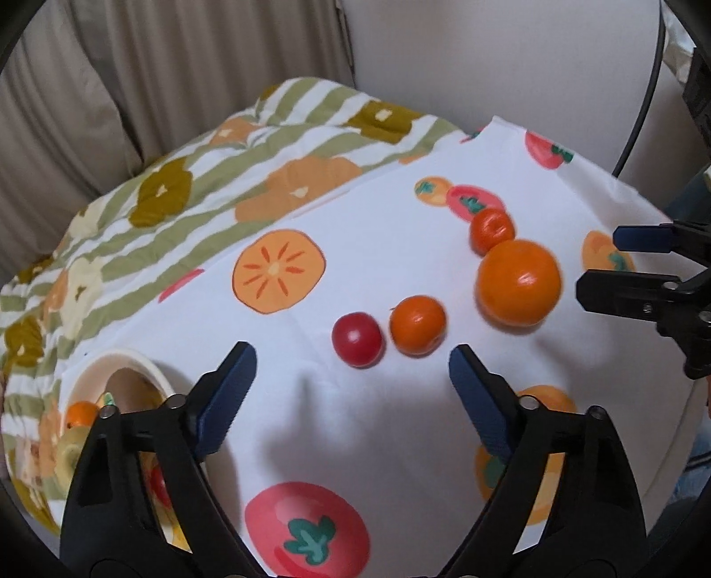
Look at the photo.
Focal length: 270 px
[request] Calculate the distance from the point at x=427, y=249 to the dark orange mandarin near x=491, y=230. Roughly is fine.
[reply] 5 cm
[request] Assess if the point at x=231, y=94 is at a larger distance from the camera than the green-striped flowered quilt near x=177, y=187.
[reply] yep
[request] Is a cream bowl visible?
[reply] yep
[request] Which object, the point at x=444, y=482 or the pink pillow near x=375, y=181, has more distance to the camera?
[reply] not in view
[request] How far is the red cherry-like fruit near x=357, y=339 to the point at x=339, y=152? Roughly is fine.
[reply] 56 cm
